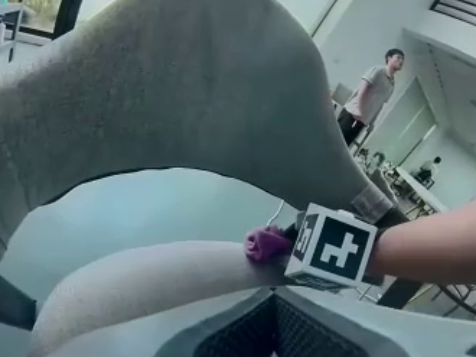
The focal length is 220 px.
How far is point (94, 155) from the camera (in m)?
0.178
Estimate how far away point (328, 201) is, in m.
0.354
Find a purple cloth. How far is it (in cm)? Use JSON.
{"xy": [264, 243], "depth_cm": 34.8}
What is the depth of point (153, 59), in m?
0.189
